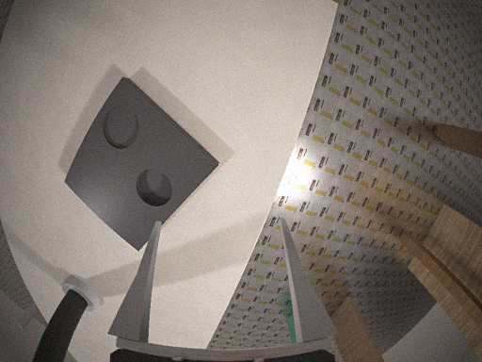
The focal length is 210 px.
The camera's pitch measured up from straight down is 19 degrees.
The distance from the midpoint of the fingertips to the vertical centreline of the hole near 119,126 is 12.6 cm.
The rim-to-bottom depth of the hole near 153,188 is 1.0 cm.
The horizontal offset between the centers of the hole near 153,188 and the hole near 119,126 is 7.7 cm.
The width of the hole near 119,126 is 4.8 cm.
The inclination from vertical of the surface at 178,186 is 90 degrees.
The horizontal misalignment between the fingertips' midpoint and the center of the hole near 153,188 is 8.0 cm.
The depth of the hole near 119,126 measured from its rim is 0.4 cm.
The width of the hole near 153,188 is 4.4 cm.
